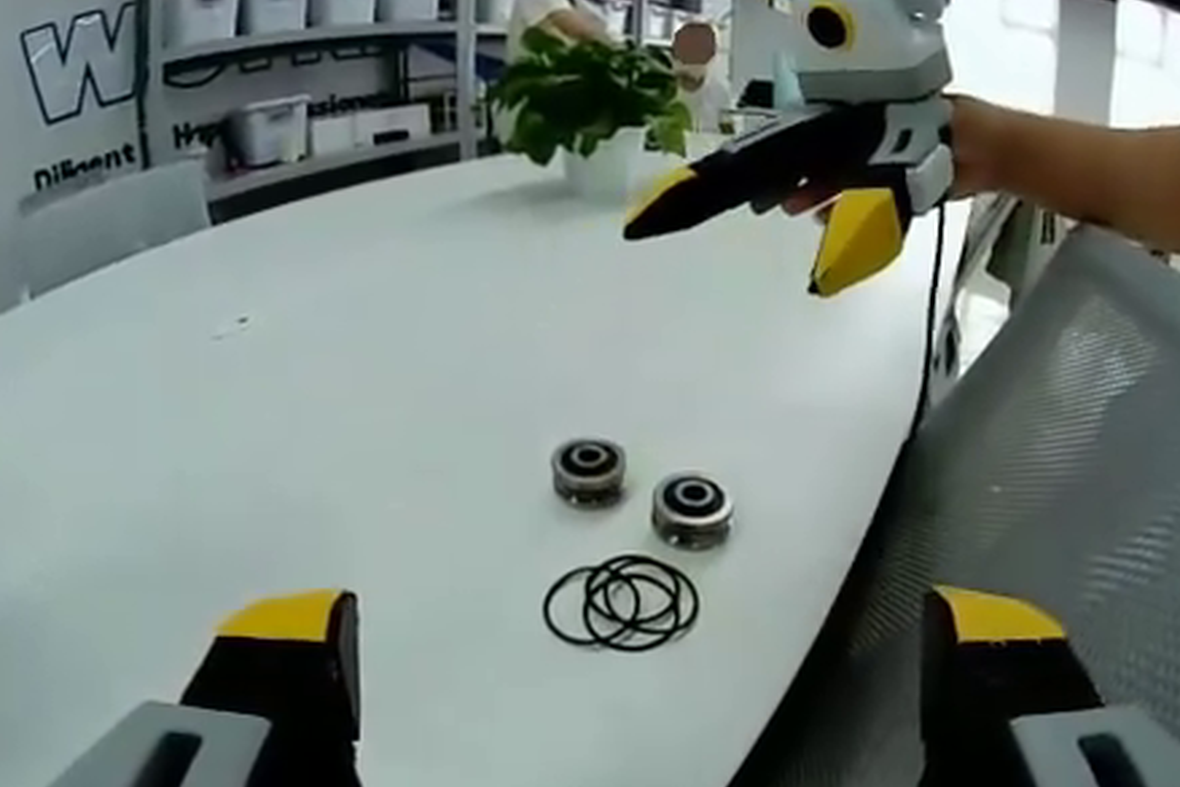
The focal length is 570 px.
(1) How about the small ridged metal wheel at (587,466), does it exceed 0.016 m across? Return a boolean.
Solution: True
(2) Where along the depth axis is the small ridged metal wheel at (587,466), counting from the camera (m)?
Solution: 0.301 m.
